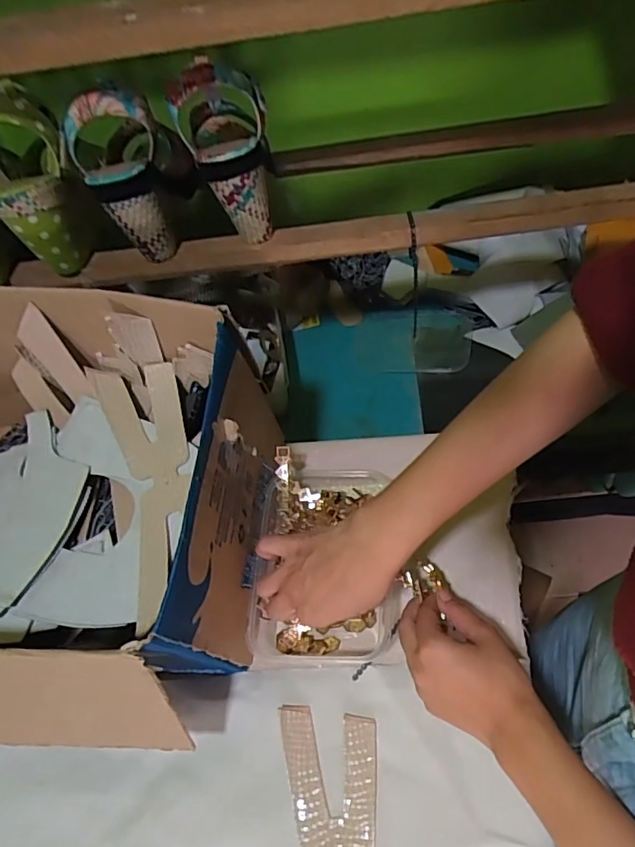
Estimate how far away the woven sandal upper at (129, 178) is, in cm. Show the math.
Endpoints: (113, 88), (147, 260)
Physical size ≈ 16.8 cm
Size in pixels = √((147 - 113)² + (260 - 88)²) = 175 px
Focal length ≈ 530 px
Distance = focal length × physical size / size in pixels = 530 × 16.8 / 175 = 50.9 cm
